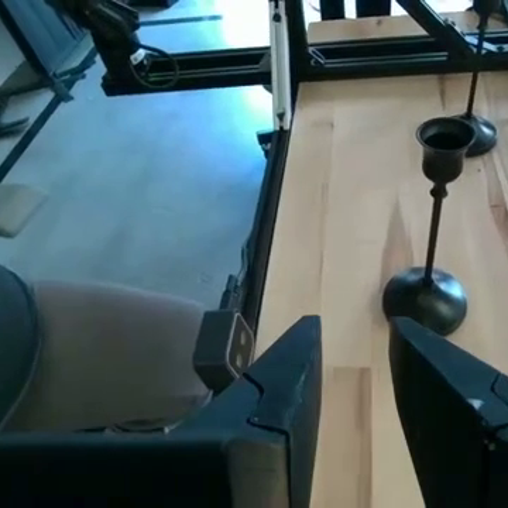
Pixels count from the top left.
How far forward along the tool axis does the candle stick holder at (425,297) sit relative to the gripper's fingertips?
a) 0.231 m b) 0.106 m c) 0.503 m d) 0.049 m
a) 0.231 m
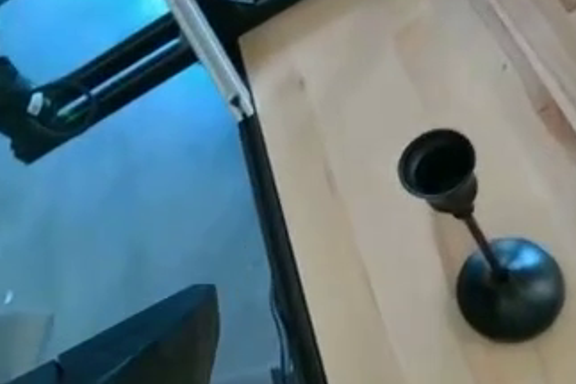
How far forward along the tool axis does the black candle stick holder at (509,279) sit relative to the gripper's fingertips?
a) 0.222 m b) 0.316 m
a) 0.222 m
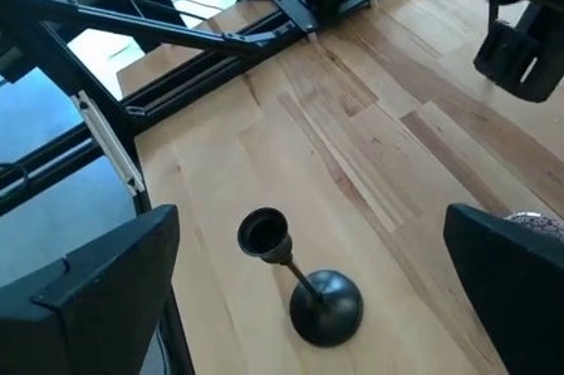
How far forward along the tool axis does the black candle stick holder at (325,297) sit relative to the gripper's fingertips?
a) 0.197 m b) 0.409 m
a) 0.197 m
